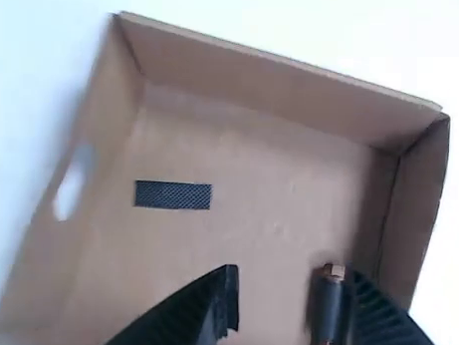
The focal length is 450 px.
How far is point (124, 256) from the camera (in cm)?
28.2
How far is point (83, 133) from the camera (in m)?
0.254
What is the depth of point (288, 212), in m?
0.288
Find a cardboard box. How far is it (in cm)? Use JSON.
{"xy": [323, 162], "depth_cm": 29.3}
